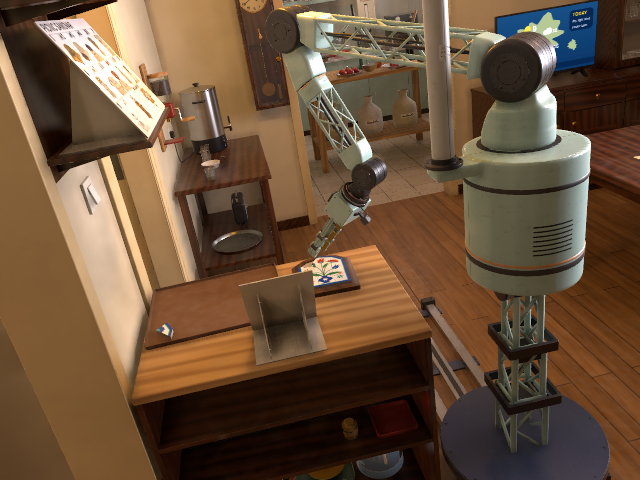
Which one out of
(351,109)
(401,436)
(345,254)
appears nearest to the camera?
(401,436)

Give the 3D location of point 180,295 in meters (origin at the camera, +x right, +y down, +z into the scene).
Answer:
(-0.471, 0.187, 1.823)

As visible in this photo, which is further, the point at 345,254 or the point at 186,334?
the point at 345,254

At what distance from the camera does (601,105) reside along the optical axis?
3.69m

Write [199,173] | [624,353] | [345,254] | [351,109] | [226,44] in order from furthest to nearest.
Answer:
[351,109] → [226,44] → [199,173] → [624,353] → [345,254]

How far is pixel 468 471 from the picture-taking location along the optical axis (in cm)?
159.5

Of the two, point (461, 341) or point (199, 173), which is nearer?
point (461, 341)

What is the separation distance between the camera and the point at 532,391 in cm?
156.1

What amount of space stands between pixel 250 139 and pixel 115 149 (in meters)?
2.58

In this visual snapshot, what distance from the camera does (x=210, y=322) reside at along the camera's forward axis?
163.7 cm

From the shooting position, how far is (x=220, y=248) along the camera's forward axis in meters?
3.31

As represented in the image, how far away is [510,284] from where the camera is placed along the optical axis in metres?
1.32

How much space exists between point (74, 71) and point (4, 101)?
0.18 m

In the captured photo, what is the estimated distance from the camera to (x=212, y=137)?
11.312 feet

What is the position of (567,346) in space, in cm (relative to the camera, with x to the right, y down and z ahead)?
(111.3, 47.9, 243.1)

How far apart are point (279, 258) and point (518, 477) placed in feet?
6.05

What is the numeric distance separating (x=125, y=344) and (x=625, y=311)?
2.29 metres

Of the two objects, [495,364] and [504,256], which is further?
[495,364]

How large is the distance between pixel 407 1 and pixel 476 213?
6302 millimetres

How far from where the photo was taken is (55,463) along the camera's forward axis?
1885 millimetres

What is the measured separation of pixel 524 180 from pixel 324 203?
3.35 metres

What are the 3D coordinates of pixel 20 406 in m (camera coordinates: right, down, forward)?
(-0.983, 0.546, 1.773)

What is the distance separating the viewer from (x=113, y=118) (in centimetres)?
122.8
